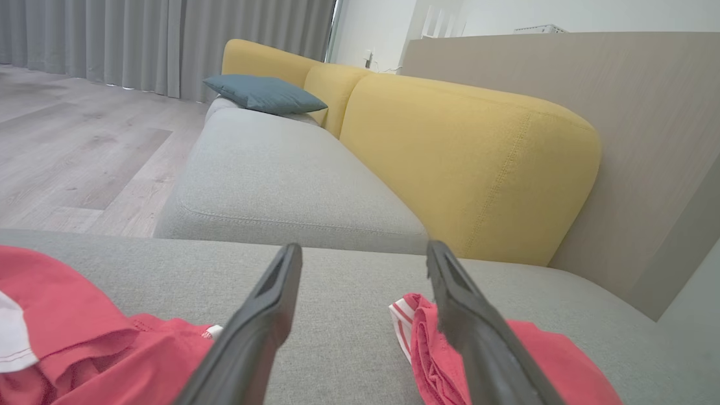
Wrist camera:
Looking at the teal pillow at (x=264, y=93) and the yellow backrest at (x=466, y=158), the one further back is the teal pillow.
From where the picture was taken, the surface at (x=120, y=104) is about 244 cm away.
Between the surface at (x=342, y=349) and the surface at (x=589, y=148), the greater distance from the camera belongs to the surface at (x=589, y=148).
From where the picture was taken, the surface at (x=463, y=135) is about 76 cm away.
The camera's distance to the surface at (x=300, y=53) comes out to 348 cm.
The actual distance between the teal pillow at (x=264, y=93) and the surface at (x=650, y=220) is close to 154 cm.
